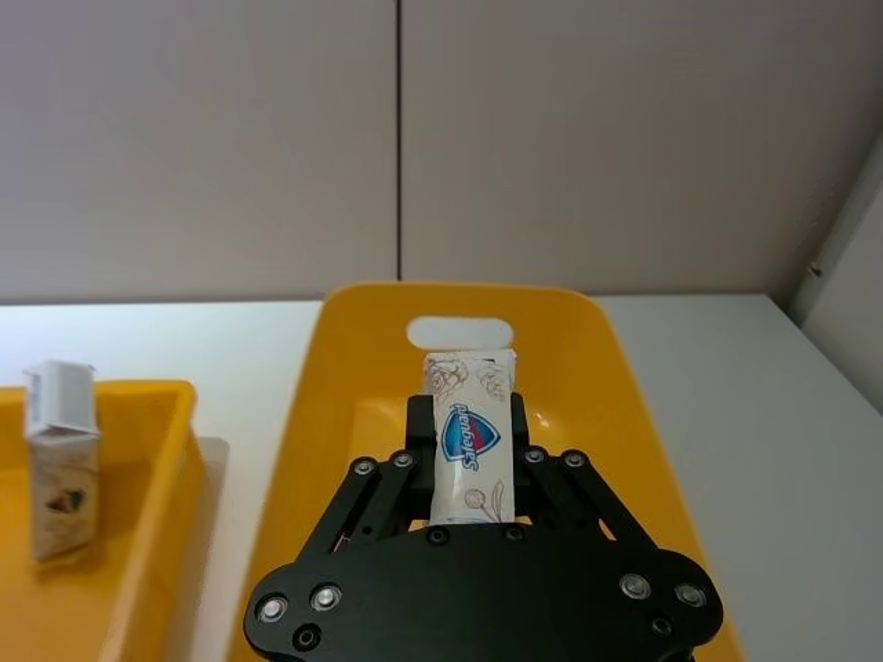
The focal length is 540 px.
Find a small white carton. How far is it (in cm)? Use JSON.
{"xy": [60, 414], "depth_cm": 29.5}
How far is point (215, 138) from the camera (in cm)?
45.3
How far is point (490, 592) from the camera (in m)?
0.106
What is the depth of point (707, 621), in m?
0.100
